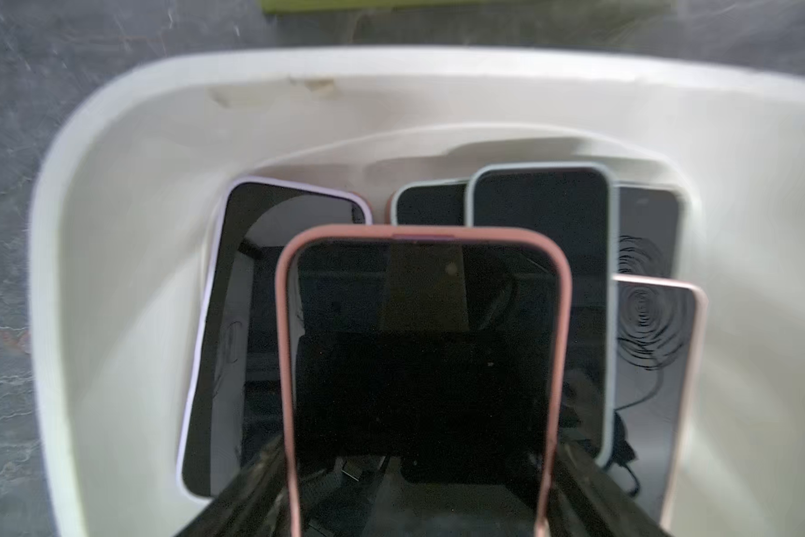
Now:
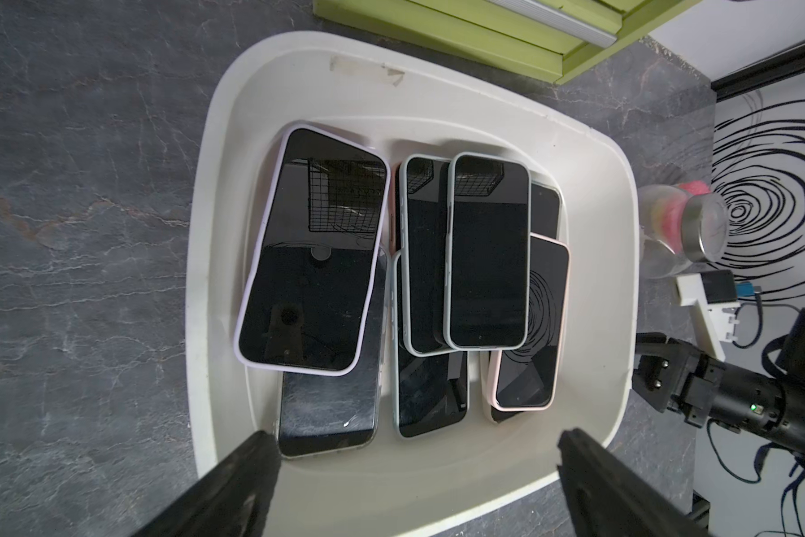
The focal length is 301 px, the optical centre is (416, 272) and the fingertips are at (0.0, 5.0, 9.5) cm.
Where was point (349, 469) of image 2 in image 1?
out of view
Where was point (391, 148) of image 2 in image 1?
[376, 178]
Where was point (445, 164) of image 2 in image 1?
[459, 190]
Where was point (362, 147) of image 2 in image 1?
[322, 190]
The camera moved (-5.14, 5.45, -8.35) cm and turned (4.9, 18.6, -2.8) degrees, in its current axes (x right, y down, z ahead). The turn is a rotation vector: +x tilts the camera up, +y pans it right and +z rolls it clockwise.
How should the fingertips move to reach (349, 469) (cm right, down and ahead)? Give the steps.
Match in image 1: out of view, so can't triangulate
Estimated depth ≈ 22.4 cm
Right of the camera ≈ -5.0 cm
Down from the camera ≈ 13.8 cm
From the fingertips = (right, down, depth) - fingertips = (-5.0, 13.8, 22.4) - (0.0, 5.0, 9.5) = (-5.0, 8.8, 12.9) cm
If I closed now, would that point be between the fingertips? no
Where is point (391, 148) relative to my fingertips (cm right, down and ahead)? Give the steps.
Match in image 1: (376, 178)
Lens distortion: small
Without the rotation = (376, 178) rotated by (-4.9, -18.6, 2.8) degrees = (275, 193)
Disparity in x = 275 - 391 = -116 px
Pixels from centre = 275 - 416 = -141 px
Depth = (focal length × move right - pixels from centre × move ahead) / disparity = (301 × (-5.14) - (-141) × (-8.35)) / (-116) = (-1547.14 - 1177.35) / (-116) = -2724.49 / (-116) = 23.5 cm
Right of the camera ≈ -1.9 cm
Down from the camera ≈ -9.0 cm
From the fingertips = (right, down, depth) - fingertips = (-1.9, -9.0, 23.5) - (0.0, 5.0, 9.5) = (-1.9, -14.0, 14.0) cm
If I closed now, would that point be between the fingertips? no
